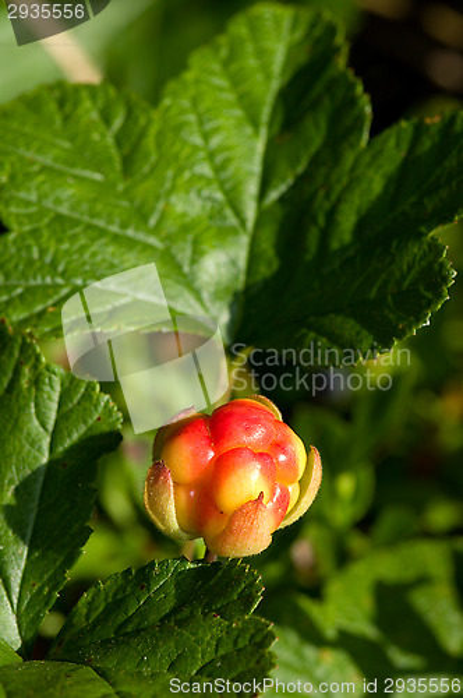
Does the ripening cloudberry fruit measure less than 4 cm from side to side?
Answer: Yes
From the camera, how far is the ripening cloudberry fruit? (Unit: cm) A rough figure will do. Answer in a sentence.
Answer: The ripening cloudberry fruit sits about 12 cm away.
Say the depth of the green leaf seen at (172, 626). (Unit: cm) A rough figure will do. Tell me briefly.
Answer: Around 13 cm.
